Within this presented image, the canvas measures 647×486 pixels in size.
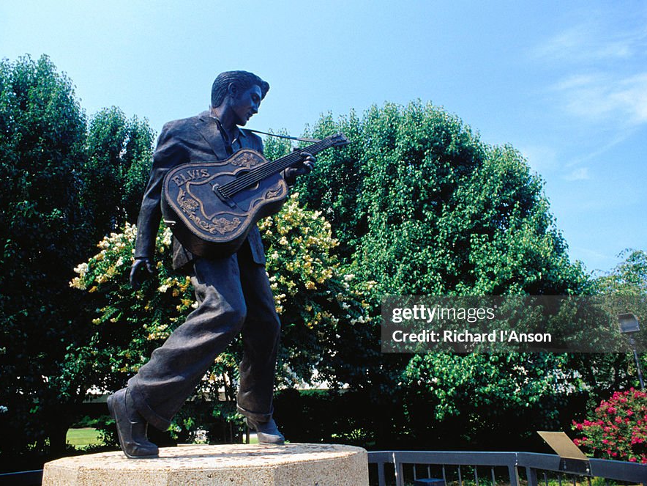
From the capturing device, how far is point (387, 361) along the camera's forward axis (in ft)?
49.4

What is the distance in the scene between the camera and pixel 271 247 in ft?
42.1

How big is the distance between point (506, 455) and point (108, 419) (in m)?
16.4

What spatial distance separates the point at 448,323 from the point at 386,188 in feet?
15.8

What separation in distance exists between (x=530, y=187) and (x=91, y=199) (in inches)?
544

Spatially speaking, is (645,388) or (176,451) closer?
(176,451)

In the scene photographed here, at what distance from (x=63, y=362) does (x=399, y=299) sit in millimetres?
9301

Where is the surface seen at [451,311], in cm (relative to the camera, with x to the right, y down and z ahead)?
(353, 191, 1459)

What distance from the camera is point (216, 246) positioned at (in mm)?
3645

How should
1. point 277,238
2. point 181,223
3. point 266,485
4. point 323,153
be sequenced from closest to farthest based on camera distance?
point 266,485 → point 181,223 → point 277,238 → point 323,153

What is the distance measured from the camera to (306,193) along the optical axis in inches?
712

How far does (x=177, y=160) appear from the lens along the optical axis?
4.20 meters

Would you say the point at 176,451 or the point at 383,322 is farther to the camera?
the point at 383,322

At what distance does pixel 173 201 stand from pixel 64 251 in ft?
40.4

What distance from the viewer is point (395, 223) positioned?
16.5 meters

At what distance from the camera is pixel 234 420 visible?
1275 cm

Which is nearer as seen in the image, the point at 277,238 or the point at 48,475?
the point at 48,475

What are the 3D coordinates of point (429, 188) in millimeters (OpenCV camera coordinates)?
(3255, -1692, 16213)

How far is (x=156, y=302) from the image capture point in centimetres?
1214

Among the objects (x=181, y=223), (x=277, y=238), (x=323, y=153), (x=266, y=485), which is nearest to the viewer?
(x=266, y=485)

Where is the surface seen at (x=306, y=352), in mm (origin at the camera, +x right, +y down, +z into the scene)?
(-435, 2761, 13141)

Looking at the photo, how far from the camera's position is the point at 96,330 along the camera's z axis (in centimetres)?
1373

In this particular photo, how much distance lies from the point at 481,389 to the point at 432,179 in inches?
245
